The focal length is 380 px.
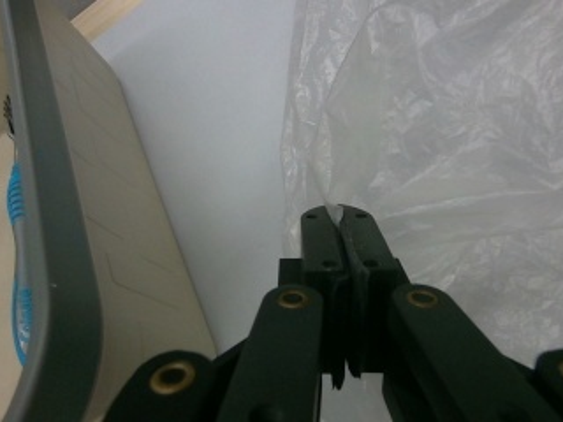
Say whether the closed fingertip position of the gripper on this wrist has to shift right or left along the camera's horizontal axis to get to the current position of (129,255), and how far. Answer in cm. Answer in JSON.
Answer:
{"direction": "left", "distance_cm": 6.7}

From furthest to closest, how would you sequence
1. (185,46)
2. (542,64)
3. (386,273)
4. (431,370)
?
1. (185,46)
2. (542,64)
3. (386,273)
4. (431,370)

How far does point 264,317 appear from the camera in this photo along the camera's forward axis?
0.219 feet

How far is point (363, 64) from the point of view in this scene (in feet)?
0.60

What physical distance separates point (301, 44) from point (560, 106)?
0.424 ft

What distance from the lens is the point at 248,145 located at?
0.20 metres

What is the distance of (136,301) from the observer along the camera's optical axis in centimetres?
11.8

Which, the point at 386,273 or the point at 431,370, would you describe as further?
the point at 386,273

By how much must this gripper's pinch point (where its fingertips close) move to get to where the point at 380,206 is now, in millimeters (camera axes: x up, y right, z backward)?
(9, 25, -43)

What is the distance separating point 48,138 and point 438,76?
0.15 metres

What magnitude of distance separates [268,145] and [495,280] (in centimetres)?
11.7

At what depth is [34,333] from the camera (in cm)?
8.0

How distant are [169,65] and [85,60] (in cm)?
5.4

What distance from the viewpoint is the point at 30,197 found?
3.86 inches

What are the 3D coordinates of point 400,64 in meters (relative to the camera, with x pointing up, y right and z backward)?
(0.070, 0.056, -0.178)

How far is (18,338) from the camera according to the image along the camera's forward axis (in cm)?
17.9

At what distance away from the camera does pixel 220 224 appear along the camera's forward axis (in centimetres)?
18.3

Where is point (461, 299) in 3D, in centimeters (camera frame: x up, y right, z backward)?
(-3.1, 6.4, -13.1)

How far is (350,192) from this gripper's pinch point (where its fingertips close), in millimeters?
53

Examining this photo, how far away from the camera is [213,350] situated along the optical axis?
0.506 ft

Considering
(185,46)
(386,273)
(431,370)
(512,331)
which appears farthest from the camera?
(185,46)

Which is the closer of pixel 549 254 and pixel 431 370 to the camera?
pixel 431 370

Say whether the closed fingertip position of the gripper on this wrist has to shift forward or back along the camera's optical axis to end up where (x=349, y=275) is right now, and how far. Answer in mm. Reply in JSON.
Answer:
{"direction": "back", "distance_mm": 32}

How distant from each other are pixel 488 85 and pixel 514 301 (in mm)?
92

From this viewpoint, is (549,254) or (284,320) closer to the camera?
(284,320)

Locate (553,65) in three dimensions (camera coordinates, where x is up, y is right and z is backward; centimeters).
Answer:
(6.0, 11.3, -15.2)

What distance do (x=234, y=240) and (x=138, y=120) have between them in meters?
0.11
